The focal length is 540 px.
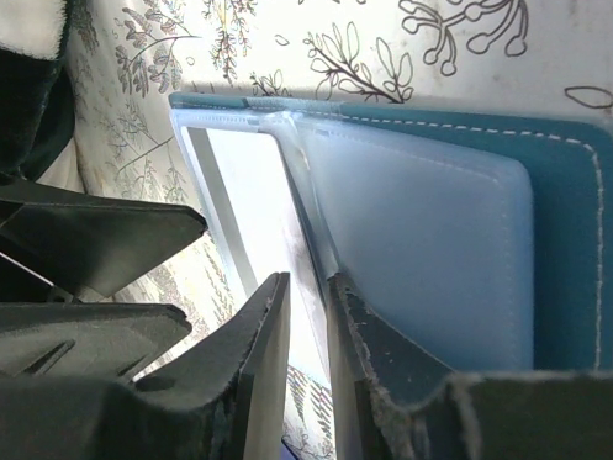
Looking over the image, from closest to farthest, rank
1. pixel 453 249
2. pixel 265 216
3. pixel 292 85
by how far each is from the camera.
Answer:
pixel 453 249, pixel 292 85, pixel 265 216

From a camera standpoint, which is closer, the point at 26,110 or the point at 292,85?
the point at 292,85

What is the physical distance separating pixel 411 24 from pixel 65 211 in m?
0.153

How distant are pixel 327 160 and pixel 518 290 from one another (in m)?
0.050

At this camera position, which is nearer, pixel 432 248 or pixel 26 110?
pixel 432 248

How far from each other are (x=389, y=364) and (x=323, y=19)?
73 mm

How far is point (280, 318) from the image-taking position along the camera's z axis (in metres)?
0.115

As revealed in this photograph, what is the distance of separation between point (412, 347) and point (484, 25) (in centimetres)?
5.3

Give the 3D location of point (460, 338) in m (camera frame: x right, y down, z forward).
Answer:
(0.031, 0.022, 0.108)

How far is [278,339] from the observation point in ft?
0.347

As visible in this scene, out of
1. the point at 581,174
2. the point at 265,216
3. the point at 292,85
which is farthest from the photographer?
the point at 265,216

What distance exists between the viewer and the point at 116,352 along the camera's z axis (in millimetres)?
172

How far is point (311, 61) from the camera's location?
12.2 cm

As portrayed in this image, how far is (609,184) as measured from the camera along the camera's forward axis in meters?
0.072

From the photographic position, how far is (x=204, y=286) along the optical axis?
29.0cm

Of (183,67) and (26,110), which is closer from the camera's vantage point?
(183,67)

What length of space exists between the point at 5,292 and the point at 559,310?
0.204 m

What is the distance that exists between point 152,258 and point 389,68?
144mm

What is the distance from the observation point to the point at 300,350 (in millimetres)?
194

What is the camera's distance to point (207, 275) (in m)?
0.276

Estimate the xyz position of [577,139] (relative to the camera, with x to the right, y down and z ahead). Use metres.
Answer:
(0.038, -0.013, 0.074)

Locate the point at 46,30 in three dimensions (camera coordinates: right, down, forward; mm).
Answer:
(-115, -89, 233)

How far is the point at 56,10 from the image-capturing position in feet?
0.751
